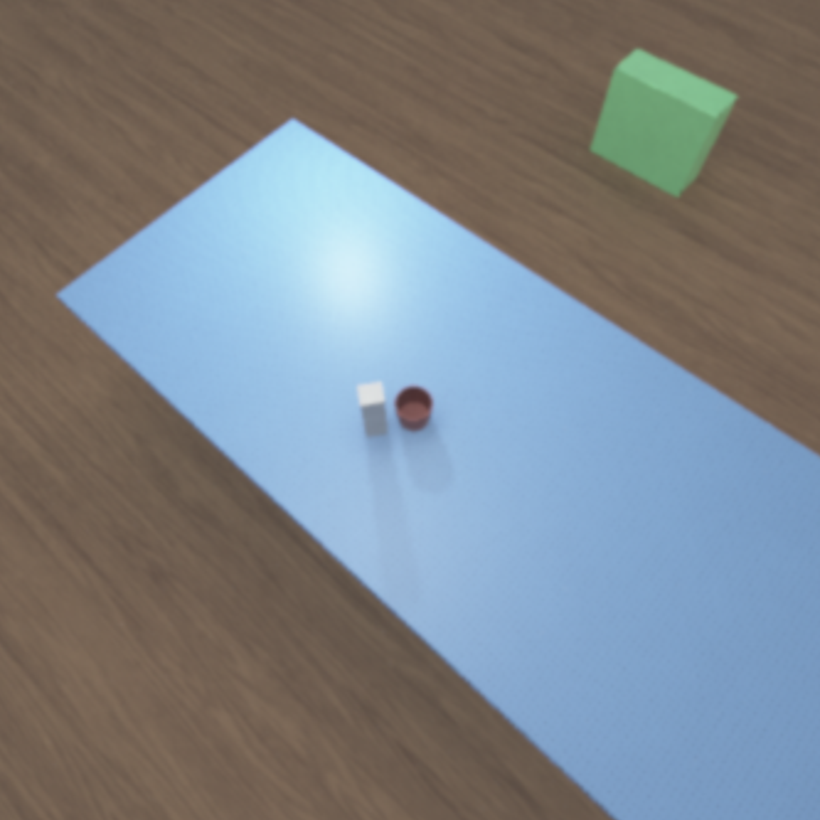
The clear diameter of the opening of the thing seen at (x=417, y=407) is 0.06 m.
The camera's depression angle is 63 deg.
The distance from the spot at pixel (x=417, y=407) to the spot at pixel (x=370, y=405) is 0.15 m.
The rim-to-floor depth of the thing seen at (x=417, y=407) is 0.05 m.
